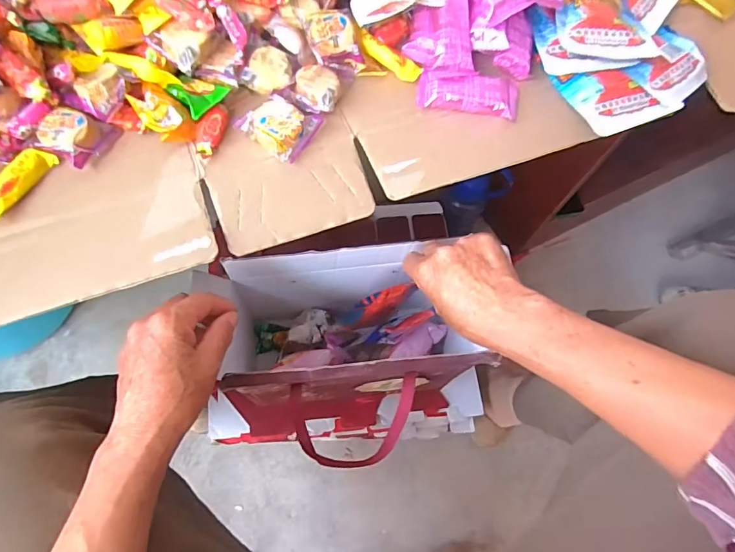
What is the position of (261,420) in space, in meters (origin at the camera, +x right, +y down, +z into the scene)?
(-0.150, 0.202, 0.641)

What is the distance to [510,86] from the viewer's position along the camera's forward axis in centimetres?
45.4

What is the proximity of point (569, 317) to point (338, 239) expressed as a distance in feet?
1.46

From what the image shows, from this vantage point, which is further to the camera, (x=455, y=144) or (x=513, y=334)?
(x=455, y=144)

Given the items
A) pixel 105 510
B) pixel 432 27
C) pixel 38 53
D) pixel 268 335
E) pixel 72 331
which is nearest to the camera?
pixel 105 510

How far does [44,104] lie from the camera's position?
0.36m

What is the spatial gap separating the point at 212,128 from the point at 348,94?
130mm

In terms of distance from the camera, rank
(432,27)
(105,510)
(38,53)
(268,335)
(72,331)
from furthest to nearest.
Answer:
(72,331), (268,335), (432,27), (38,53), (105,510)

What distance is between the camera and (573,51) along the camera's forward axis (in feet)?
1.51

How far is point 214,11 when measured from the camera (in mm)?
389

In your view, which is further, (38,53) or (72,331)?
(72,331)

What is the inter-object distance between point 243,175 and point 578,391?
30.8cm

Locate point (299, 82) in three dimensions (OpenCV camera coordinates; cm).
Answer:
(-6.2, -17.2, 41.0)

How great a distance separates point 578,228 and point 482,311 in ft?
2.36

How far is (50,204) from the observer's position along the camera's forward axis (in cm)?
36.0

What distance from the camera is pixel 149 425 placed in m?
0.29

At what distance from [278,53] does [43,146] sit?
212mm

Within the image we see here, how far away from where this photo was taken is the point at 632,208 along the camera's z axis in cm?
103.9

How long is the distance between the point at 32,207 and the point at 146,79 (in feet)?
0.46

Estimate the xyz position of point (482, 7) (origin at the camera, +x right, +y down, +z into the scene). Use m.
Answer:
(0.106, -0.251, 0.446)

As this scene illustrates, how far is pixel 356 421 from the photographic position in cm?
65.4

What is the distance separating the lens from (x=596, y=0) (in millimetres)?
480
